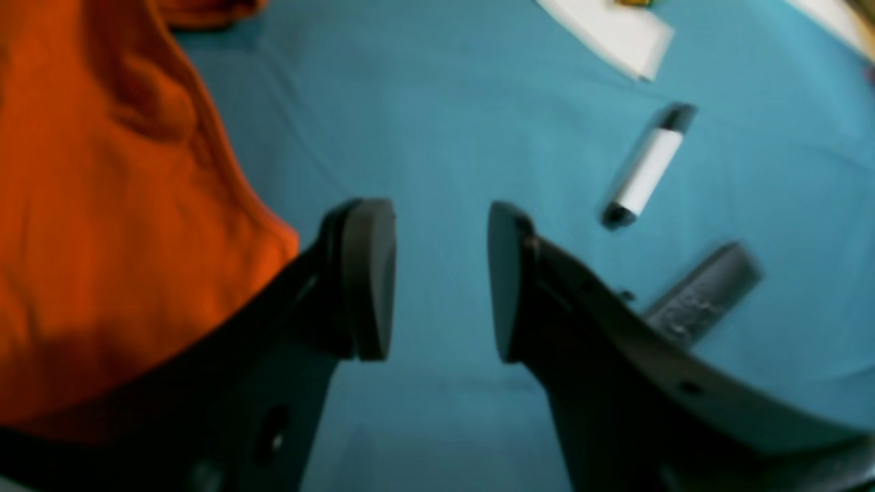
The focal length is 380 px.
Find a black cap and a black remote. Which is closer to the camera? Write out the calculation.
Black cap: at (681, 111), depth ≈ 34.7 cm
Black remote: at (691, 308), depth ≈ 29.6 cm
Comparison: 29.6 < 34.7
Answer: black remote
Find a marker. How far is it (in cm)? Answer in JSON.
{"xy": [624, 210], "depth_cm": 29.4}
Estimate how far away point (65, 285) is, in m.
0.175
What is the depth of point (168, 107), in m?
0.207
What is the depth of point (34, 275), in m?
0.172
